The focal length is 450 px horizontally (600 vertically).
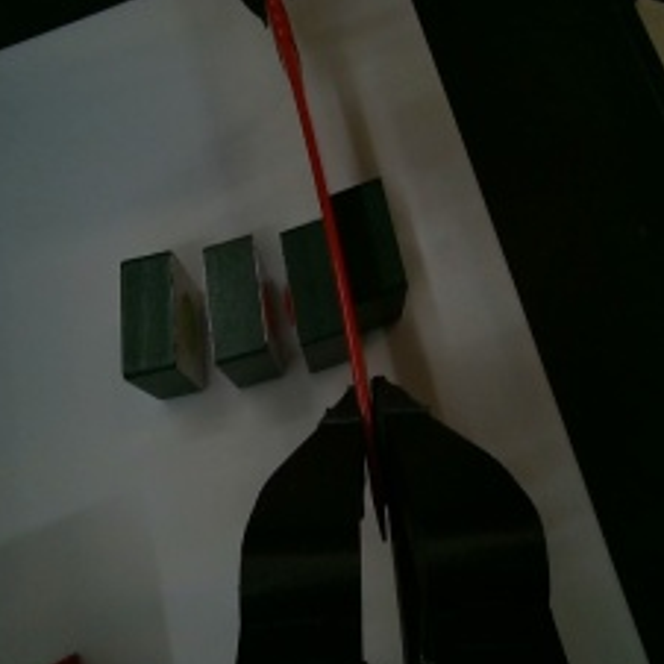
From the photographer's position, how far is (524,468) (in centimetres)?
17.8

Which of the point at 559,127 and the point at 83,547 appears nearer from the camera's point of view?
the point at 83,547

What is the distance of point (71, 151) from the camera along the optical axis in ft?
0.72

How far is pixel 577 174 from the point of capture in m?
0.20

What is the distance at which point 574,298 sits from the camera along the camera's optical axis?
19.1 cm

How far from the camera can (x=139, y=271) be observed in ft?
0.57

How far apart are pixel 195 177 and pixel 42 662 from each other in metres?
0.16

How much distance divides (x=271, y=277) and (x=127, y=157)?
0.09m

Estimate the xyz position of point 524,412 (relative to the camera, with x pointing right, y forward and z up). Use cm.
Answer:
(7.9, 18.2, -2.5)

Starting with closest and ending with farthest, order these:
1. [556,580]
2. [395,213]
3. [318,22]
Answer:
[556,580] → [395,213] → [318,22]

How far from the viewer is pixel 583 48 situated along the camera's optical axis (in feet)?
0.71

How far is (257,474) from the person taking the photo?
184 mm

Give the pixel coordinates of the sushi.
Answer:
[251, 309]

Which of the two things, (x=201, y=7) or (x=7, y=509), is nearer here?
(x=7, y=509)

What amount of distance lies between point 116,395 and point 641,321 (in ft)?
0.74

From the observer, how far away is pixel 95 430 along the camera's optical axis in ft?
0.63

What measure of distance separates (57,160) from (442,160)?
0.18 meters

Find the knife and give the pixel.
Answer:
[342,283]

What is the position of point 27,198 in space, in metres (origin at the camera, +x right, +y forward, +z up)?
(-0.144, 0.217, 0.047)
